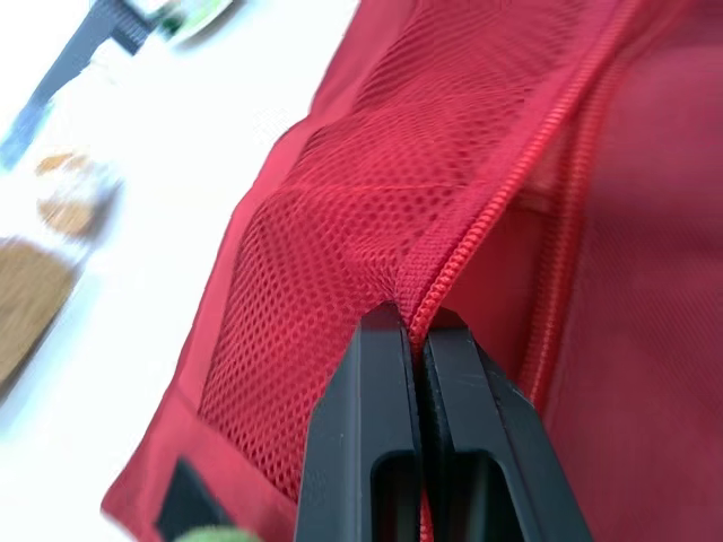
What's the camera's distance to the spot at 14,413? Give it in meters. 0.293
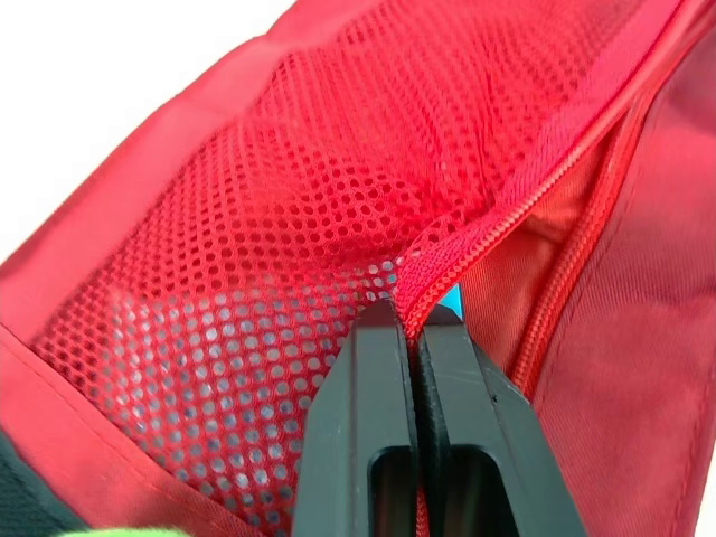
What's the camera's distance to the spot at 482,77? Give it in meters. 0.116
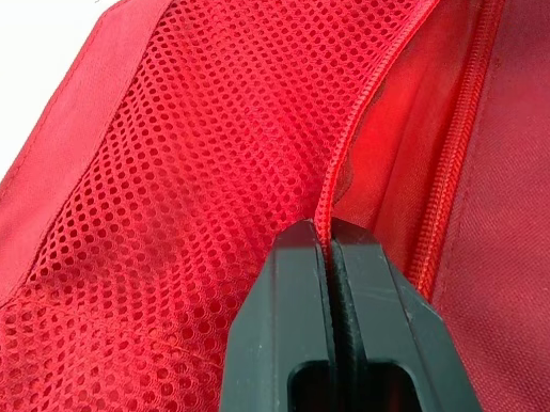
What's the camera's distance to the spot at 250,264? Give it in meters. 0.103
